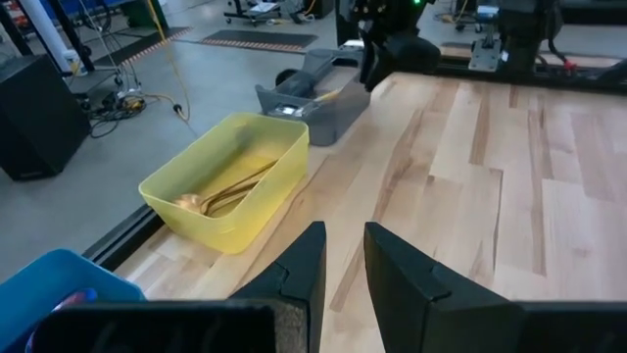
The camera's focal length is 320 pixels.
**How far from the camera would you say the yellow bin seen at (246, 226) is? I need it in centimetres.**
33.2 centimeters

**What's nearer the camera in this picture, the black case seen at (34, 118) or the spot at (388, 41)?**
The spot at (388, 41)

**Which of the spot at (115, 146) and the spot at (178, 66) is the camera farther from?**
The spot at (178, 66)

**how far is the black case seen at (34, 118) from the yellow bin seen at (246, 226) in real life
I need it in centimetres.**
220.5 centimeters

